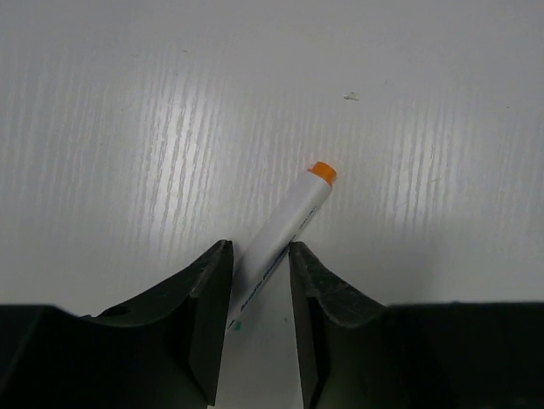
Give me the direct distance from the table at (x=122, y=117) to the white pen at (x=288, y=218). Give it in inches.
About 3.3 in, straight-line.
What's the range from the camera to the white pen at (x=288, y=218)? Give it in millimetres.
I'd say 147 mm.
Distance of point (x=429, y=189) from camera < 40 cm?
Yes.
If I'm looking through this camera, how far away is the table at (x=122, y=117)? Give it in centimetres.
Around 14.7 cm.
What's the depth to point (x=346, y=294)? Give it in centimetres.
That's 8.5 cm.
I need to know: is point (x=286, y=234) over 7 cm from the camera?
Yes.
